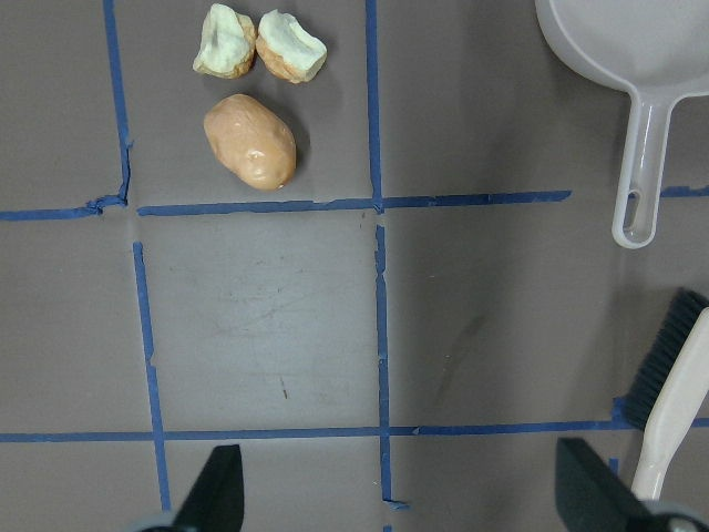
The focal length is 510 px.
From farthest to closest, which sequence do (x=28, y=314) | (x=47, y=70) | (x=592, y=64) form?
(x=28, y=314) > (x=47, y=70) > (x=592, y=64)

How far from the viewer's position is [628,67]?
18.38 inches

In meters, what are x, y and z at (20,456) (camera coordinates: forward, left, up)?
(0.556, 0.366, -0.205)

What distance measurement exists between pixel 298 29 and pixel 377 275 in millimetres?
233

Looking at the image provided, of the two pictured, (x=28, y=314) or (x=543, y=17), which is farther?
(x=28, y=314)

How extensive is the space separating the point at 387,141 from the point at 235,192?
15.4cm

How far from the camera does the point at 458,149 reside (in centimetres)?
48.5

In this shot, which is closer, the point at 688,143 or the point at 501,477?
the point at 688,143

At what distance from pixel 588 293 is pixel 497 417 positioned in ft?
0.515

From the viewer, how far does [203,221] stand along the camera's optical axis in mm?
504

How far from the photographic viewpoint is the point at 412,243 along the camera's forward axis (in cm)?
50.3

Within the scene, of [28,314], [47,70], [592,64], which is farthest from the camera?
[28,314]

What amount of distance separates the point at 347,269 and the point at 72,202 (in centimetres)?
27.7

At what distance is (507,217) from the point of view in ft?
1.628

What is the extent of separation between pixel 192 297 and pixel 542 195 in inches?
14.11

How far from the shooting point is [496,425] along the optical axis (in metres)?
0.537

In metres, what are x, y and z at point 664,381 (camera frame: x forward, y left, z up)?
(0.519, -0.310, -0.115)

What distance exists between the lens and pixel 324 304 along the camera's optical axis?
517mm

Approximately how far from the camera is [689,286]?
1.658 feet

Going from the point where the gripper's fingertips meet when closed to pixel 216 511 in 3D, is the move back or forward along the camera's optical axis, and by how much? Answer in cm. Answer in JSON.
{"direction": "back", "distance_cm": 4.4}

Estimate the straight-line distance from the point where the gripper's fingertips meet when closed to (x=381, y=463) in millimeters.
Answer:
417

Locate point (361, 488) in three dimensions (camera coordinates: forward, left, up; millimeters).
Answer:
(554, -5, -237)

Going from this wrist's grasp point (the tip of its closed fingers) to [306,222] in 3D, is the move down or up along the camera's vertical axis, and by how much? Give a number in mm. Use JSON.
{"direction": "up", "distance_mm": 102}

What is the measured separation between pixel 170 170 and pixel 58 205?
0.118 metres

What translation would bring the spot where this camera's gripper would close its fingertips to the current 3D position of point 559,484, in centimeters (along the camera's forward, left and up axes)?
(-1.5, -4.5, -0.4)

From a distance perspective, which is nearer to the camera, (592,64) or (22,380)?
(592,64)

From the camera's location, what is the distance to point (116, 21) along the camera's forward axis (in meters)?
0.470
